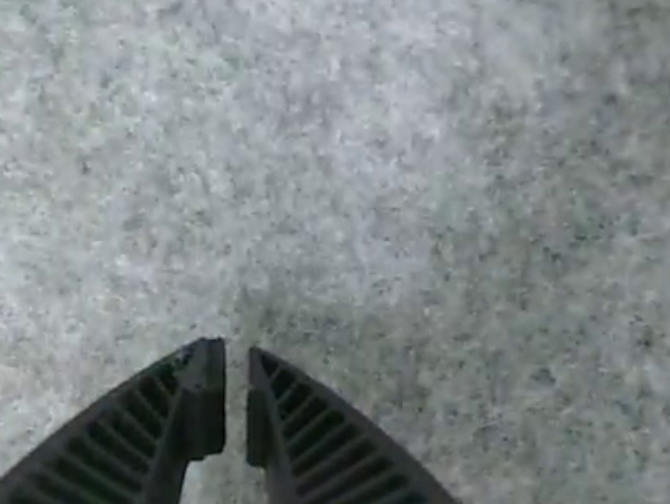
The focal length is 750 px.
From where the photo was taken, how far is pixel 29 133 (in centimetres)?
13.9

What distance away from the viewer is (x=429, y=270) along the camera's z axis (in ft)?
0.471

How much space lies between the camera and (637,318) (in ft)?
0.480

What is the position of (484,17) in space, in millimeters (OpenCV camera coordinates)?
(29, -46, 149)

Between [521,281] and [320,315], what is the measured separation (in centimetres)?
3.9

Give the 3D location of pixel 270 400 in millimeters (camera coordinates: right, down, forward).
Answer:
(-10, 23, 114)

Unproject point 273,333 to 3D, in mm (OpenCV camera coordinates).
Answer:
(-12, 15, 140)

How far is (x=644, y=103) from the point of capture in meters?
0.150

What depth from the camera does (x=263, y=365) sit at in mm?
121

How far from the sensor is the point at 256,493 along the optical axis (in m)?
0.137

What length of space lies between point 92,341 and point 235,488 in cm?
3.8

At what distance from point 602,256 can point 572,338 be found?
17 millimetres

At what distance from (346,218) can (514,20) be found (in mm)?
51

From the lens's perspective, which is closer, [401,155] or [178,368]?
[178,368]

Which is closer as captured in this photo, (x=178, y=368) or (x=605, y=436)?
(x=178, y=368)

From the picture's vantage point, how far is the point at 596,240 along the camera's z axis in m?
0.147

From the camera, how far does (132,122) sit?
0.141m

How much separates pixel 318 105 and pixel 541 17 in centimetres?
4.7

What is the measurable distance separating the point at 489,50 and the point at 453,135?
1.8 centimetres

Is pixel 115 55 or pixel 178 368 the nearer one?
pixel 178 368

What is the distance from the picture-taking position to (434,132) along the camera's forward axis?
146 millimetres
